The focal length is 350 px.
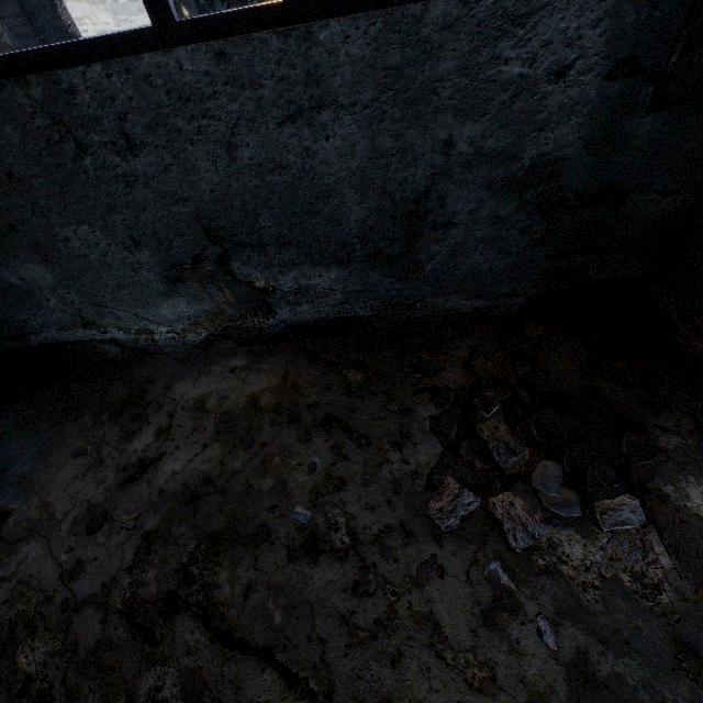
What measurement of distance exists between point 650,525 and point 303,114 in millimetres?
3654

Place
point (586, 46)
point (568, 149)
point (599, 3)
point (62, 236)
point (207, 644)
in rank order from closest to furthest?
point (599, 3)
point (586, 46)
point (207, 644)
point (568, 149)
point (62, 236)

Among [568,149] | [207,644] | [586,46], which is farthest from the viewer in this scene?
[568,149]

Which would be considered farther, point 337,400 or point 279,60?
point 337,400

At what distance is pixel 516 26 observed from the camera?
201cm

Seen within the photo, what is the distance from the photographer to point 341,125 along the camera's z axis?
2.38 m

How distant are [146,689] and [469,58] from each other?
4.38 metres

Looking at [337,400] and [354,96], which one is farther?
[337,400]

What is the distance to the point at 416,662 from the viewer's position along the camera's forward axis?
2.13m

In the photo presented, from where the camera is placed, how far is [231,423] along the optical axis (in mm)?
3420

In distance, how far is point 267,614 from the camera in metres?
2.38

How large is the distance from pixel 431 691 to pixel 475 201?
130 inches

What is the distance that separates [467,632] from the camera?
2.19 metres

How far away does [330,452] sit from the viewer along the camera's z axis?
3090 millimetres

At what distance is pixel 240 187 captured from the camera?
2.69 meters

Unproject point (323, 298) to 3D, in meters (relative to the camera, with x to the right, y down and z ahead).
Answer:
(-0.28, -0.54, 3.54)

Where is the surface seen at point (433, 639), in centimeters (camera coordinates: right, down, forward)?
(51, 179, 219)

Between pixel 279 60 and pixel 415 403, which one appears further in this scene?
pixel 415 403

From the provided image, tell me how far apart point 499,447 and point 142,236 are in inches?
136

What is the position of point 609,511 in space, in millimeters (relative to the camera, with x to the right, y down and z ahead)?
(1781, 1105, 2430)

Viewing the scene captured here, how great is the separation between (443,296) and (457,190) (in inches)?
41.8

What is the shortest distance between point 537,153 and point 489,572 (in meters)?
2.94

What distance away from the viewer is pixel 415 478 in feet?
9.32
